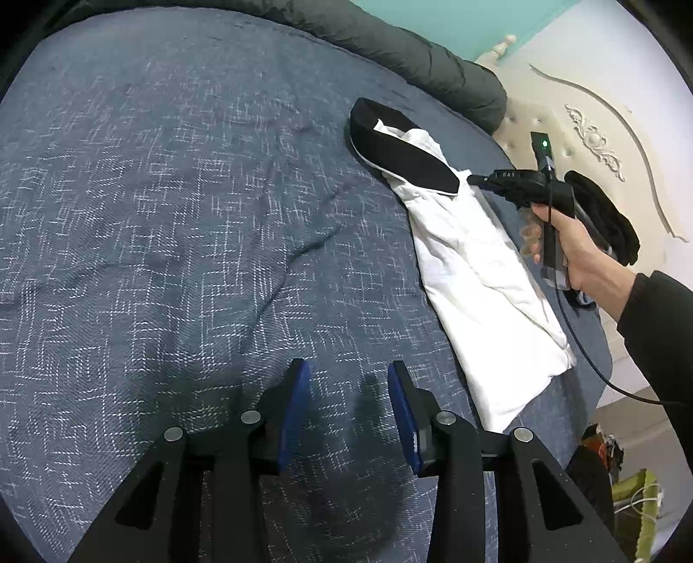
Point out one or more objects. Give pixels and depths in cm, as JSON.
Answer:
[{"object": "blue woven bedspread", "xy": [173, 217], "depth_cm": 11.3}]

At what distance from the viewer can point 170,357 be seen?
8.7cm

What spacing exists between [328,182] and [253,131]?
77 mm

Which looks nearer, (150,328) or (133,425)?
(133,425)

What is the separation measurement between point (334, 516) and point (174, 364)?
93 millimetres

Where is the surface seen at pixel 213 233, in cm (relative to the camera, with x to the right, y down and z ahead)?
(-6.7, -3.2, 12.2)

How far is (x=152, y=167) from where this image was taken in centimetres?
11.7

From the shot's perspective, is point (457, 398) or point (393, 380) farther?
point (457, 398)

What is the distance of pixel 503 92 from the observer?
728 mm

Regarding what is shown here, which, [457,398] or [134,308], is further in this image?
[457,398]

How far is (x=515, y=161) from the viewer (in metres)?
0.83

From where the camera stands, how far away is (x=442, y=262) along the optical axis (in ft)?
0.67

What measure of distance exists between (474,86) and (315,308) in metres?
1.08

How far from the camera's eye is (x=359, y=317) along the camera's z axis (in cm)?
14.9

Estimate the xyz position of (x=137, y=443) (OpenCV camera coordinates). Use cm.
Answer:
(-7.6, 5.4, 6.4)

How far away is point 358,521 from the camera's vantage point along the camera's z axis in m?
0.09

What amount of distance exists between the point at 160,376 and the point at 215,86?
268mm

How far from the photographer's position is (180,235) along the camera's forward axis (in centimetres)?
11.1
